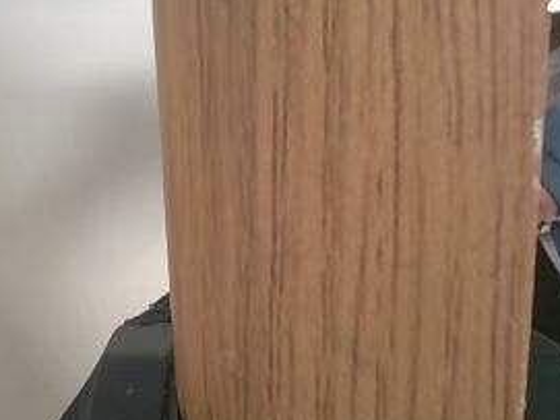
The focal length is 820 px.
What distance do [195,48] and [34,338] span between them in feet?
0.557

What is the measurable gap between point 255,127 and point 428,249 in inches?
0.62

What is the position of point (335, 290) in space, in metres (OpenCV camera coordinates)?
(0.004, 0.006, 0.061)

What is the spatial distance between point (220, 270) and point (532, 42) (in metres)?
0.029

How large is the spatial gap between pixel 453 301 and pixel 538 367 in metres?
0.020

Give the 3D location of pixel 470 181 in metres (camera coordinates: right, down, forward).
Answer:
(0.014, -0.002, 0.061)

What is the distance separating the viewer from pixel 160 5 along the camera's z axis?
6.5cm

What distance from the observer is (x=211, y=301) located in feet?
0.208

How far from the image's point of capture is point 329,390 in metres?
0.062

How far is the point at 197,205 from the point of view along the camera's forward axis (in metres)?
0.063

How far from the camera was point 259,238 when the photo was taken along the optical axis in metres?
0.062

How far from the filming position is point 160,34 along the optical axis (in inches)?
2.57

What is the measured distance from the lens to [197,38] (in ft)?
0.204

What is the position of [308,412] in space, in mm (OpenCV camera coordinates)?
(2, 16, 62)

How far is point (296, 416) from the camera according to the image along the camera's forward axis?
0.204 ft

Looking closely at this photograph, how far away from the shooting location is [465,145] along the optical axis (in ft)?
0.200
